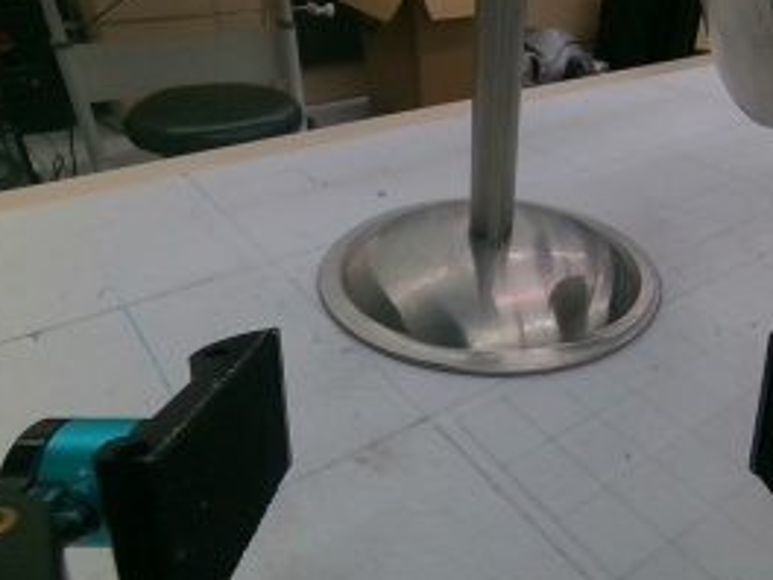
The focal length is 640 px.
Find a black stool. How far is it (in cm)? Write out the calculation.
Pixel: (188, 118)
Edges: (124, 131), (291, 99)
Span in the image = sqrt((291 - 124)^2 + (131 - 99)^2) = 170 px
Actual span: about 29.2 cm
Distance from the camera = focal length * actual span / span in the image = 640 * 29.2 / 170 = 109.9 cm
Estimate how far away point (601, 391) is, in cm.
22.2
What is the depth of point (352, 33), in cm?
241.5
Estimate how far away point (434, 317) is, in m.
0.249
